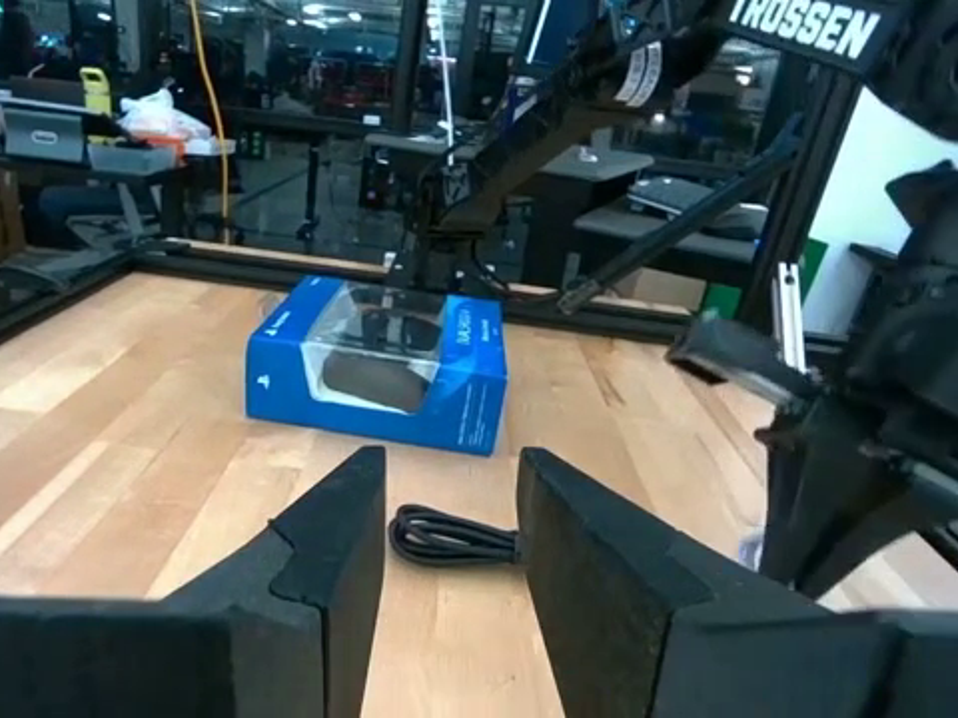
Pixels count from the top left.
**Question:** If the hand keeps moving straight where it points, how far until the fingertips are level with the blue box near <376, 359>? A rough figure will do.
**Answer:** 13 inches

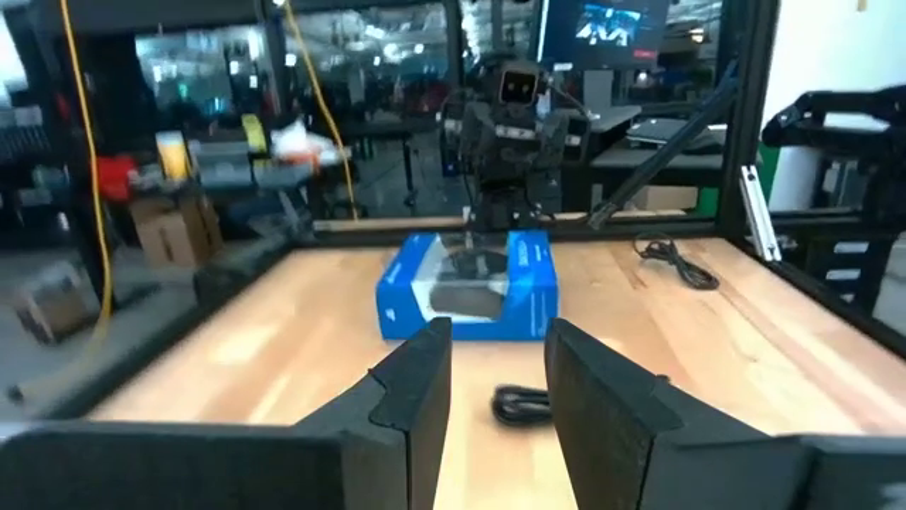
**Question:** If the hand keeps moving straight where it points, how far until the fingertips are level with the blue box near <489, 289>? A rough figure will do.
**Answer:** 13 inches

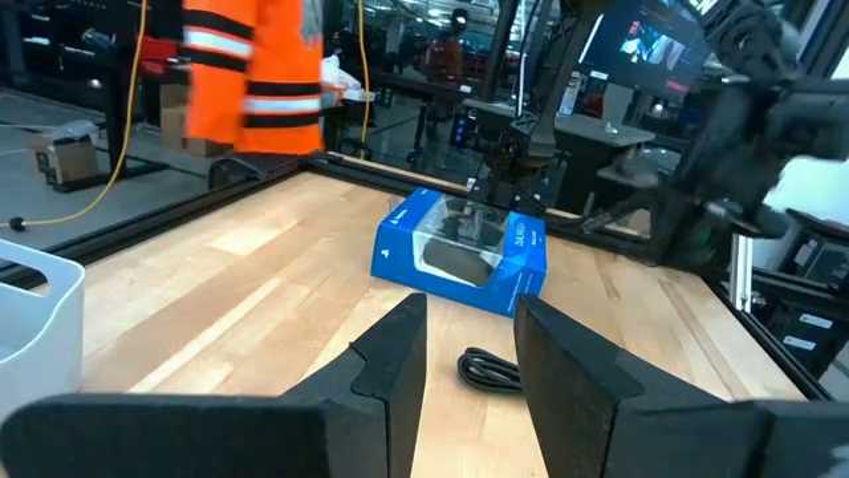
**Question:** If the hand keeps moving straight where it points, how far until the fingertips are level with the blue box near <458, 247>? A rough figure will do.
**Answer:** 13 inches

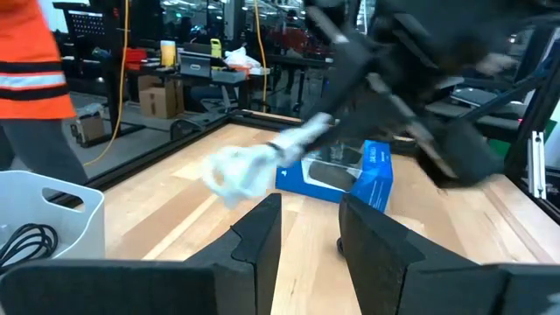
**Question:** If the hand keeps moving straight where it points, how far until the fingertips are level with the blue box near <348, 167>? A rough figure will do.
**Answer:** 13 inches

